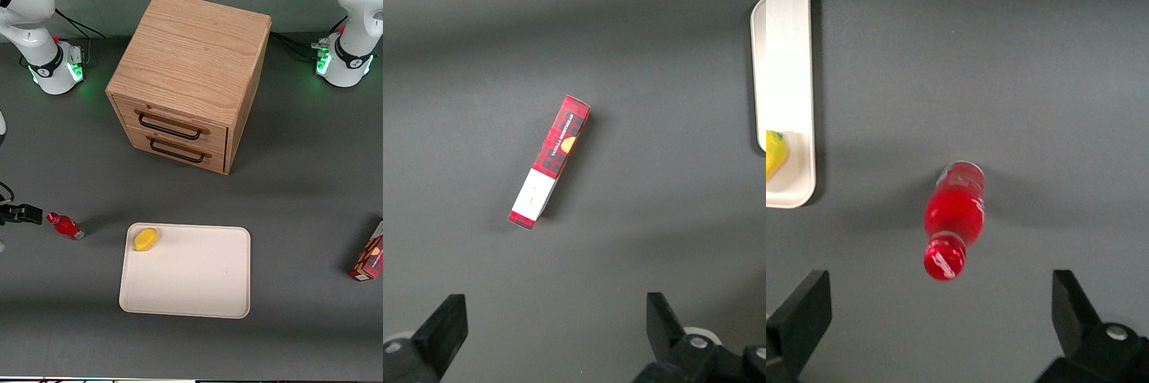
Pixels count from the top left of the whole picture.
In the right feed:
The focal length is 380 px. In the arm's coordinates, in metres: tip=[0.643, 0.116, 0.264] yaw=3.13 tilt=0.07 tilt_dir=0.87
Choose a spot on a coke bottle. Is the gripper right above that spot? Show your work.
Coke bottle: pixel (955, 217)
Where the gripper would land: (964, 149)
Gap right in the image: about -0.003 m
Gap up in the image: about -0.027 m
Image right, in the arm's axes = (cos(yaw), sin(yaw)) = (cos(3.13), sin(3.13)) = (-1.000, 0.012)
Image up, in the arm's axes = (-sin(yaw), cos(yaw)) = (-0.012, -1.000)
Move = gap right * image right + gap up * image up = -0.003 * (-1.000, 0.012) + (-0.027) * (-0.012, -1.000) = (0.003, 0.027) m
Target = tip + move = (0.643, 0.116) + (0.003, 0.027) = (0.646, 0.143) m
Length of the move = sqrt(0.003^2 + 0.027^2) = 0.027 m
Lined up (within 0.02 m)? 0.027 >= 0.02, so no
